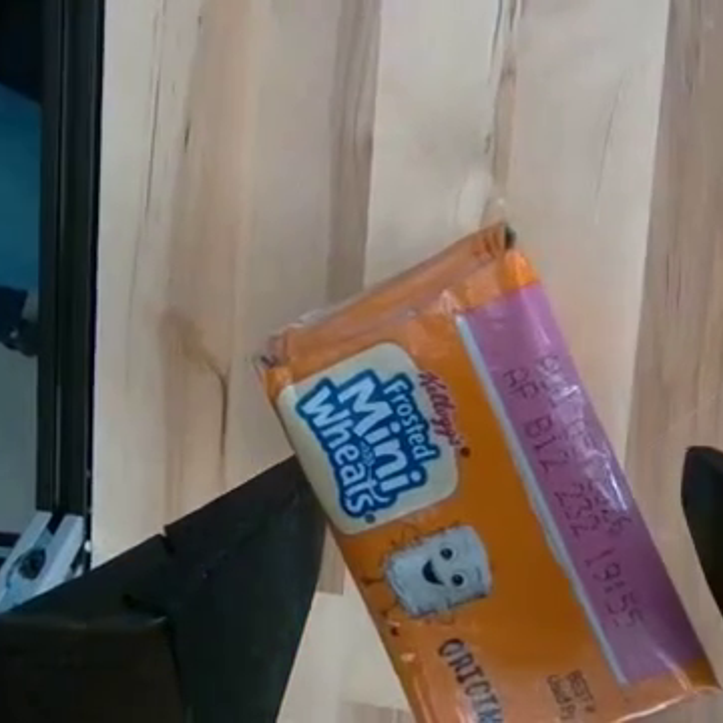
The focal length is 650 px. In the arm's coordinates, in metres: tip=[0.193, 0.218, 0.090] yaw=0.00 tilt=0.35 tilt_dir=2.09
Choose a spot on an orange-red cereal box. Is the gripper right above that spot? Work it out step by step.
Orange-red cereal box: pixel (424, 388)
Spot straight below the gripper: (514, 472)
Offset right in the picture ≈ -0.010 m
Offset up in the picture ≈ 0.016 m
Picture right, in the arm's axes = (cos(yaw), sin(yaw)) = (cos(0.00), sin(0.00)) = (1.000, 0.000)
Picture up, in the arm's axes = (-sin(yaw), cos(yaw)) = (0.000, 1.000)
Move = offset right × picture right + offset up × picture up = -0.010 × (1.000, 0.000) + 0.016 × (0.000, 1.000) = (-0.010, 0.016) m
Goal = tip + move = (0.193, 0.218) + (-0.010, 0.016) = (0.183, 0.234) m
Length of the move = √((-0.010)² + 0.016²) = 0.019 m
Lined up (within 0.02 m)? 0.019 < 0.02, so yes
